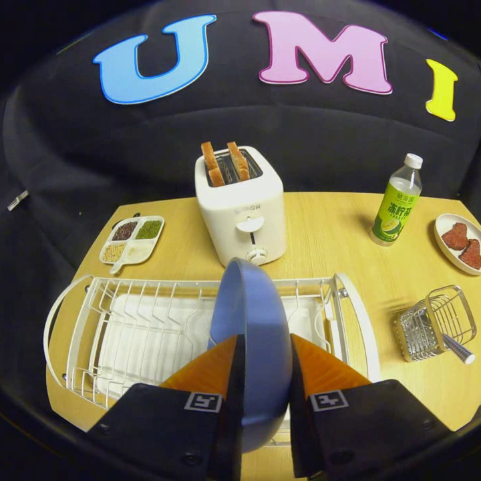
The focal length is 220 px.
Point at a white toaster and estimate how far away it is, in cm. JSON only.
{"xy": [241, 206], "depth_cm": 26.1}
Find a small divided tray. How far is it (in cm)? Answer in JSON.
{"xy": [128, 251], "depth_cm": 38.0}
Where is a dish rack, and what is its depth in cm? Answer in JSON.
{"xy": [140, 336], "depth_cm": 27.0}
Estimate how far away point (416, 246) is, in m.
0.396
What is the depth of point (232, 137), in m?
0.435
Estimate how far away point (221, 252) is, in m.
0.331
